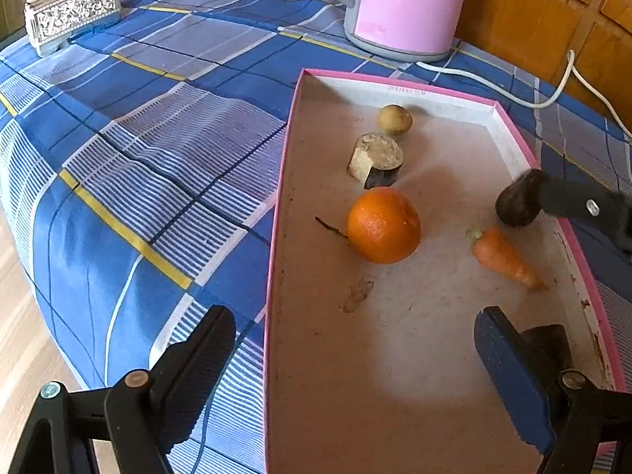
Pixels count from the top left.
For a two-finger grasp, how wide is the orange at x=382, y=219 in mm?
38
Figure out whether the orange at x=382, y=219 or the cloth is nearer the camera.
orange
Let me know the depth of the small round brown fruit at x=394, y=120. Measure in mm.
252
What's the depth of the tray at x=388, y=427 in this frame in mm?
131
